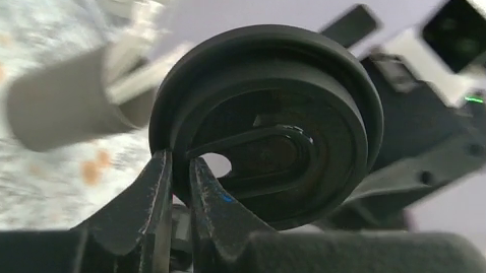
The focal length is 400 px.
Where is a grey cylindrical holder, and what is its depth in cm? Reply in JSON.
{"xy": [57, 105], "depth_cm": 44.2}
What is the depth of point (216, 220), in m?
0.085
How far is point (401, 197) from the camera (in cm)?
23.1
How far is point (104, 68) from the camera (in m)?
0.411
